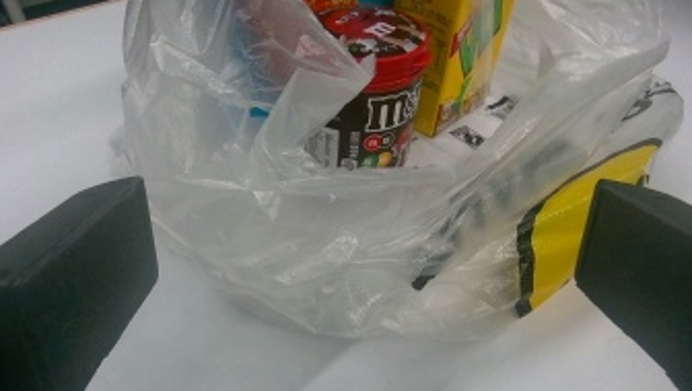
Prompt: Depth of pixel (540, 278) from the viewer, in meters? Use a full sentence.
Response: The camera sees pixel (540, 278) at a depth of 0.161 meters.

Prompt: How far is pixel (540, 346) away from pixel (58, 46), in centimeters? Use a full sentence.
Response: The distance from pixel (540, 346) to pixel (58, 46) is 39.5 centimeters.

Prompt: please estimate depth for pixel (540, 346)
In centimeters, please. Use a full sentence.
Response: Along the camera's viewing axis, pixel (540, 346) is 18.1 centimeters out.

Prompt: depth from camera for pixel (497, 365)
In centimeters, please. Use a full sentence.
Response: Pixel (497, 365) lies at roughly 17.4 centimeters from the camera.

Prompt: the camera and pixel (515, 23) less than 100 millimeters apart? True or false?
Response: False.

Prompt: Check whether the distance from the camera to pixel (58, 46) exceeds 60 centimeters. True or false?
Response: False.

